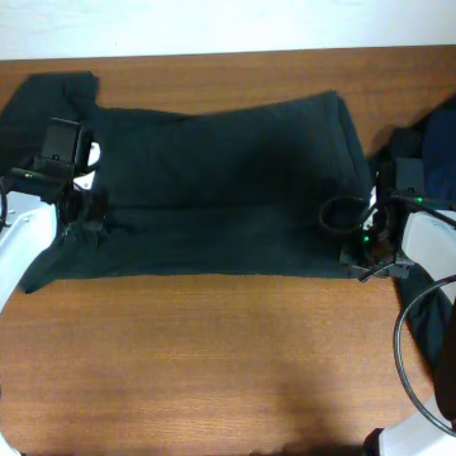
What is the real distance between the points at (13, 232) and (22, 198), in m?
0.057
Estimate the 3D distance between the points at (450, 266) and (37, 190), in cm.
42.6
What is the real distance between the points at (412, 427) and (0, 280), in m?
0.456
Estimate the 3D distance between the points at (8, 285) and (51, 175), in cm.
15.4
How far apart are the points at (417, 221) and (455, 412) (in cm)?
23.2
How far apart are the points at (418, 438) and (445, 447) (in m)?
0.039
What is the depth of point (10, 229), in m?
0.558
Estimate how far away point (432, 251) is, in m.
0.612
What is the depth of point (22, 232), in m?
0.562
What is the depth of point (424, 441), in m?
0.587
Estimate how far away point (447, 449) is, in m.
0.564
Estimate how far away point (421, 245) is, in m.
0.638
